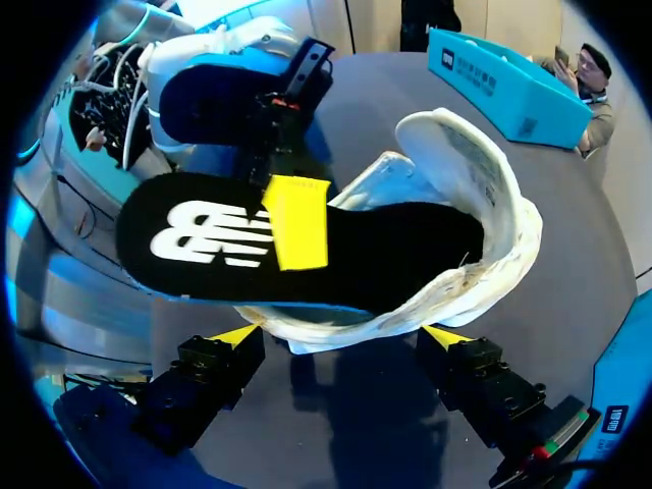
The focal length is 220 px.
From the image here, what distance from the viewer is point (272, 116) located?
0.10 metres

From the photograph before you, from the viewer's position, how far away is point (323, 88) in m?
0.10

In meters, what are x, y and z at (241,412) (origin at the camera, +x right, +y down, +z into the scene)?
(-0.106, 0.173, 0.164)

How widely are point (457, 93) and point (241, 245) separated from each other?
54.1 centimetres

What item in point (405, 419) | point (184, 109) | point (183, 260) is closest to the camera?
point (183, 260)

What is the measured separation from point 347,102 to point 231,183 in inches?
14.78

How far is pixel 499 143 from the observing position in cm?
26.2

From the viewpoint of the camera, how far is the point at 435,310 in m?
0.10

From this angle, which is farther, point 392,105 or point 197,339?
point 392,105

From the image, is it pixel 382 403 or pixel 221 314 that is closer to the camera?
pixel 382 403

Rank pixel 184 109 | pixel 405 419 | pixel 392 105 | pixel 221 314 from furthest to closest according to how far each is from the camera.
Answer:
1. pixel 392 105
2. pixel 221 314
3. pixel 405 419
4. pixel 184 109

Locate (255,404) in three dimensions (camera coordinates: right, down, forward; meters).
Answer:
(-0.088, 0.160, 0.167)

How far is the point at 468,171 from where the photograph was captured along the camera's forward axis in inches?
3.17

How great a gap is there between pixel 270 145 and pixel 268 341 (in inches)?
7.07

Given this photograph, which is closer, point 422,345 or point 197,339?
point 197,339

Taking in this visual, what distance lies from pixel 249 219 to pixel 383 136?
28.0 cm

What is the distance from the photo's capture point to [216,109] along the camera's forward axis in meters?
0.10

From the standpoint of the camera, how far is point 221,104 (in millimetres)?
96

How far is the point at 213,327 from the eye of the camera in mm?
207

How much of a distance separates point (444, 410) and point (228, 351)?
0.19 m

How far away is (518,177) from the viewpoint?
0.23 metres

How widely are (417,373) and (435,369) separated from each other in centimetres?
8.6

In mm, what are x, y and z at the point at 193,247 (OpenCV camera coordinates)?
(-57, -1, 69)
